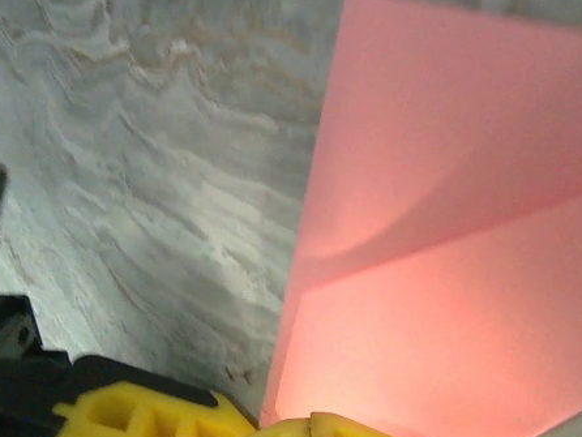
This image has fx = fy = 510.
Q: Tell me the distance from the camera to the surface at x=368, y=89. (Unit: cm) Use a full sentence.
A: Relative to the camera, the surface at x=368, y=89 sits at a depth of 10.2 centimeters.
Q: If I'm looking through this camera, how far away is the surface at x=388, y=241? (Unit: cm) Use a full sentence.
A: In camera coordinates, the surface at x=388, y=241 has a depth of 10.3 centimeters.
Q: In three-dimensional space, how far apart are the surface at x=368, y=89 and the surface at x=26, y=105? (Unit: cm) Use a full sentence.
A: The surface at x=368, y=89 and the surface at x=26, y=105 sit about 17.0 centimeters from each other.
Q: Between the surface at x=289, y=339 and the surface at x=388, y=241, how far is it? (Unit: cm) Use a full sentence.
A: The direct distance between the surface at x=388, y=241 and the surface at x=289, y=339 works out to 4.0 centimeters.
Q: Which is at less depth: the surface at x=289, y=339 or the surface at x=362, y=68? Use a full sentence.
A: From the camera's viewpoint, the closer of the surface at x=289, y=339 and the surface at x=362, y=68 is the surface at x=362, y=68.
